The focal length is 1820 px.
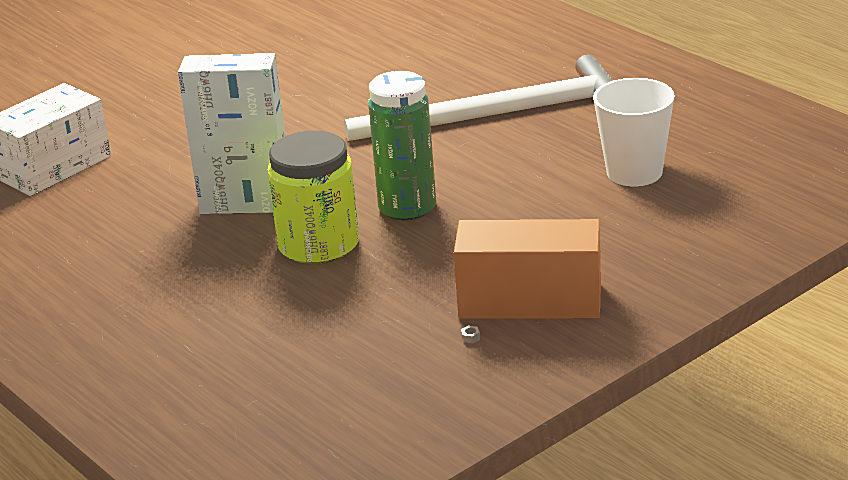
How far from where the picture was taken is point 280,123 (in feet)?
6.223

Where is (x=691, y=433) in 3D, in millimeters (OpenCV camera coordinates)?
(380, 275, 2591)

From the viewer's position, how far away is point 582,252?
168.2 centimetres

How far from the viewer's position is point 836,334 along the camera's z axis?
2.772 metres

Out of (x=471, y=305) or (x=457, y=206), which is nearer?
(x=471, y=305)

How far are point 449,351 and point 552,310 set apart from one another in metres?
0.108

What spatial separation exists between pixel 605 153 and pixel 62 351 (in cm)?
60.2

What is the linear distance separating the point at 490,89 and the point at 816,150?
15.59 inches

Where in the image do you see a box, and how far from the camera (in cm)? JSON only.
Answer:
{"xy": [51, 138], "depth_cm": 199.4}

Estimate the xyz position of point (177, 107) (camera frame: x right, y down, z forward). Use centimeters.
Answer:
(-29.2, -15.7, 215.8)

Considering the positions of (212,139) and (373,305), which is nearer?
(373,305)

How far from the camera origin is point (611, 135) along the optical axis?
74.64 inches

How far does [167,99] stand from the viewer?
2.178 m

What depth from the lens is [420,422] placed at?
1602 millimetres

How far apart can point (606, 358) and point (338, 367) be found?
246 mm

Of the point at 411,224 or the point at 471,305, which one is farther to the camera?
the point at 411,224

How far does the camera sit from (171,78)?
2.226 m

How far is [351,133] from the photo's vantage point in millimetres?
2040
